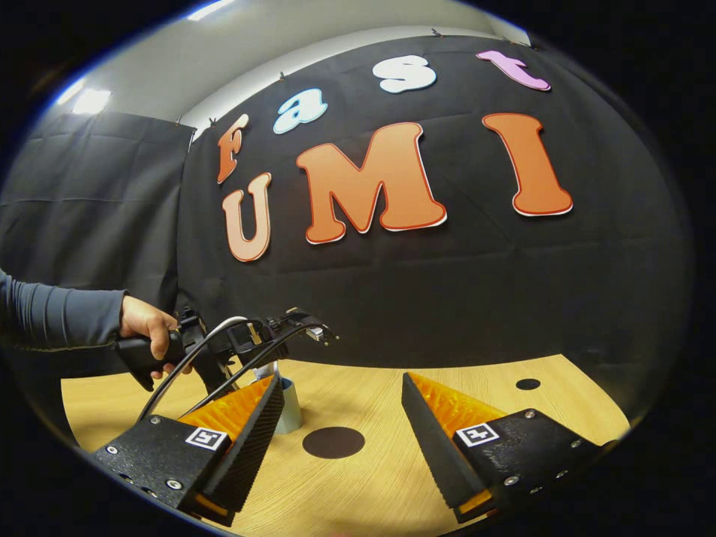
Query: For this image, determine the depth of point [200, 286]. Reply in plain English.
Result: Point [200, 286] sits about 846 mm away.
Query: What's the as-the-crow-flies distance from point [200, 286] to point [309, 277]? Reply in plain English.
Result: Roughly 576 mm in a straight line.
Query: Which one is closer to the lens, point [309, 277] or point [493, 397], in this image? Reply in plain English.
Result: Going with point [493, 397].
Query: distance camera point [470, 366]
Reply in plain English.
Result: 477 mm.
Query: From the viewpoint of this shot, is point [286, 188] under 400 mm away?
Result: No.
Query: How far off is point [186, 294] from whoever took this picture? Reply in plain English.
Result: 853 mm from the camera.
